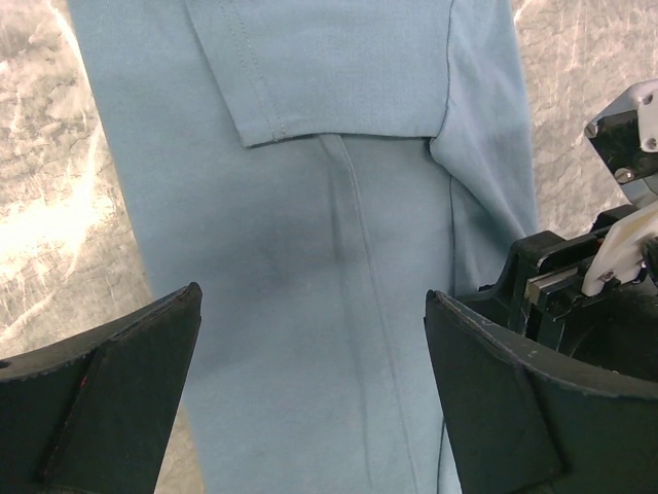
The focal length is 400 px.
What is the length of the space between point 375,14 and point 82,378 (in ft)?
0.832

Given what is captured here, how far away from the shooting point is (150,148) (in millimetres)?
205

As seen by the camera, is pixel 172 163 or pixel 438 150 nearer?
pixel 172 163

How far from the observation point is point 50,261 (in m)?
0.191

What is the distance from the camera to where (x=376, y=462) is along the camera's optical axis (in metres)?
0.273

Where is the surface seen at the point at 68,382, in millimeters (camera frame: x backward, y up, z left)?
(-75, -25, 49)

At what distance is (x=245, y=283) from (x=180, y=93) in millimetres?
107

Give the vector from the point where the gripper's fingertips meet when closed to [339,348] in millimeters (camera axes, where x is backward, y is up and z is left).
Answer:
(-106, -45, -14)

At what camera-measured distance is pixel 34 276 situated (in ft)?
0.621

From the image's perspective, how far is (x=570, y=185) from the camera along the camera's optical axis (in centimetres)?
32.8

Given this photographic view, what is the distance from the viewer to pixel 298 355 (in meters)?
0.245

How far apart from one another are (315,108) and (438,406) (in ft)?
0.727

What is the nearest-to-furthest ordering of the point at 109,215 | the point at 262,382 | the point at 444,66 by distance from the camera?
the point at 109,215
the point at 262,382
the point at 444,66

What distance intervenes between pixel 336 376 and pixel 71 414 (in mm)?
194

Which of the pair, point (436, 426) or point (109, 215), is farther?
point (436, 426)

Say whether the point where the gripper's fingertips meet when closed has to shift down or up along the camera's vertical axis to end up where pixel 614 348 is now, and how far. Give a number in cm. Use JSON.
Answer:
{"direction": "down", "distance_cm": 2.1}

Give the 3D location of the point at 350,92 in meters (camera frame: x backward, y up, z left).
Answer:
(-0.246, 0.096, -0.014)

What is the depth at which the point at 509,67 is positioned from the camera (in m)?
0.294

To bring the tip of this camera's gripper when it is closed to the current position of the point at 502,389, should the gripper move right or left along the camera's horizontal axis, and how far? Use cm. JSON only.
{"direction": "right", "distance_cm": 4.2}

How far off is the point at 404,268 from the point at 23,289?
0.212 meters

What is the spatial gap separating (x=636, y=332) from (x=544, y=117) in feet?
0.706

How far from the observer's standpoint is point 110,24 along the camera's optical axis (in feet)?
0.636

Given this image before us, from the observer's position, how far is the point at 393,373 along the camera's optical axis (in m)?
0.273

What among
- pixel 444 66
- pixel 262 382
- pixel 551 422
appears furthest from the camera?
pixel 444 66

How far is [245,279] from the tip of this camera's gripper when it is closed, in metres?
0.089

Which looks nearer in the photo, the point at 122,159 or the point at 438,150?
the point at 122,159

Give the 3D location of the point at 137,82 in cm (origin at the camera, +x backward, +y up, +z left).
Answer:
(-20.0, 8.4, 9.5)
